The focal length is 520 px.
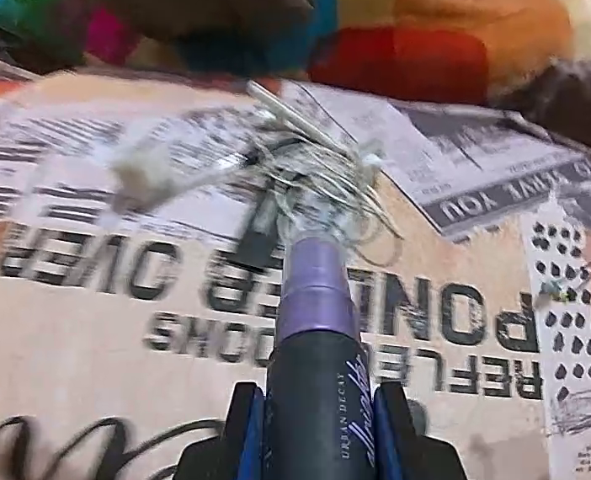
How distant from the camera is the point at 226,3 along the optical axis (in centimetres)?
39.2

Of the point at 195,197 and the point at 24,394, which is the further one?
the point at 195,197

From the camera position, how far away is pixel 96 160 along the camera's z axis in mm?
354

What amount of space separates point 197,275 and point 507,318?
17.7 centimetres

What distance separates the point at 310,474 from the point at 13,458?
0.202 m

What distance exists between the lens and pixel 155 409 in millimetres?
233

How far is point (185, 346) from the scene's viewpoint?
25.7 centimetres

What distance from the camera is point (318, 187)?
33.5 cm

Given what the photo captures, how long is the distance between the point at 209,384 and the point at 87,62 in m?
0.481

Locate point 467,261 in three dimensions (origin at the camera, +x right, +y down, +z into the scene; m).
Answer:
(0.104, 0.012, 0.301)

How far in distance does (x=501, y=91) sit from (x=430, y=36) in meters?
0.086

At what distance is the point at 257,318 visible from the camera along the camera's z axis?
10.60 inches

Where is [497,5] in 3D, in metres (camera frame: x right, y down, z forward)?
(0.200, -0.239, 0.455)

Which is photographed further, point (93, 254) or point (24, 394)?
point (93, 254)

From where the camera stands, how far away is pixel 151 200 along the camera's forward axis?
0.322 meters

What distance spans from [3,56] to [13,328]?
0.583 meters

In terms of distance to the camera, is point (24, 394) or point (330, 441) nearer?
point (330, 441)

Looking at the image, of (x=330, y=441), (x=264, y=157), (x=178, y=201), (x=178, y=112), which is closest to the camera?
(x=330, y=441)

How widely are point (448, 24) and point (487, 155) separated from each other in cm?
16.9

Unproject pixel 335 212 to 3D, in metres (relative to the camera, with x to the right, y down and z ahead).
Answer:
(0.025, -0.017, 0.322)

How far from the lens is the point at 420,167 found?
35.5 cm

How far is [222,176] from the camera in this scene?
0.340 metres

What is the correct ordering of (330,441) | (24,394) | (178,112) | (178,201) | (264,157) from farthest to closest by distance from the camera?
(178,112) > (264,157) > (178,201) > (24,394) > (330,441)
